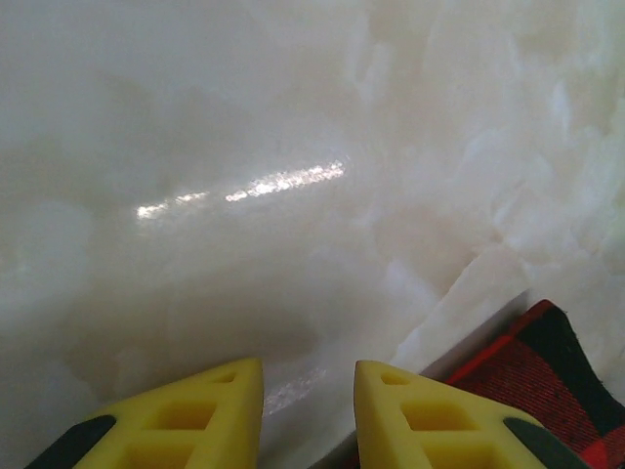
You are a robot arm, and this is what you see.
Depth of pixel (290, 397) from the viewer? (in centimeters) 10.0 centimeters
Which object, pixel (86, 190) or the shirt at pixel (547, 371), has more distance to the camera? the shirt at pixel (547, 371)
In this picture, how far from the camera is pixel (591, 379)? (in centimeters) 12.0 centimeters
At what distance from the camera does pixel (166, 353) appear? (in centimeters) 8.2 centimeters
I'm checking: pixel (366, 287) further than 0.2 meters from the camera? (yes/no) no
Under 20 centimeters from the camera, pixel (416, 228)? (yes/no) yes
